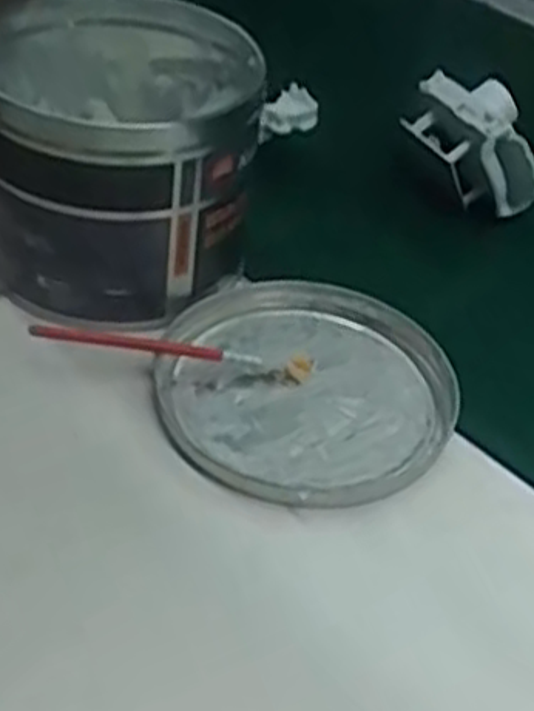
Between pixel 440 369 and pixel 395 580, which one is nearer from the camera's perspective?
pixel 395 580

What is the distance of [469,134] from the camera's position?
0.545 meters

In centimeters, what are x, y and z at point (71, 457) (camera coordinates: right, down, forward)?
(-7.9, 4.1, 38.9)

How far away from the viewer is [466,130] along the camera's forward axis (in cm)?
54.7

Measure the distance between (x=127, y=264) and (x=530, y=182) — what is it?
0.240 m

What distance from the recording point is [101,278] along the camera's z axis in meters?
0.433

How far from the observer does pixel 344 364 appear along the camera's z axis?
45.5 centimetres

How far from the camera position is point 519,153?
53.5 cm

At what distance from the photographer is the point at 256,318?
0.467m

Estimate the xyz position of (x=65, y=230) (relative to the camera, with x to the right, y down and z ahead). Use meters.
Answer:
(-0.086, -0.053, 0.419)

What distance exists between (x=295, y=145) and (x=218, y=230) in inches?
5.66

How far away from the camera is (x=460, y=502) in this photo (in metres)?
0.394

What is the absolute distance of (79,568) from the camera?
356mm

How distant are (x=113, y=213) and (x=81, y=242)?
2.2 cm

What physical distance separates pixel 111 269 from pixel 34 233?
1.51 inches

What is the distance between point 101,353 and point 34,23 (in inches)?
6.49

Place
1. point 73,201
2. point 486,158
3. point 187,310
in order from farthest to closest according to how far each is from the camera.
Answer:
point 486,158
point 187,310
point 73,201

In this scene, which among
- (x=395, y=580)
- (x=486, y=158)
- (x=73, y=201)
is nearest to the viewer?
(x=395, y=580)

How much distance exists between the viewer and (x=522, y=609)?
1.186 ft

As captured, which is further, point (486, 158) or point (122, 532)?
point (486, 158)

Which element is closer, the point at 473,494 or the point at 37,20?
the point at 473,494

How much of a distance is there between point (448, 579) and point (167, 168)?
197 mm

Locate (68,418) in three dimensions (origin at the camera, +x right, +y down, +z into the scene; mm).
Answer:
(-82, 26, 400)
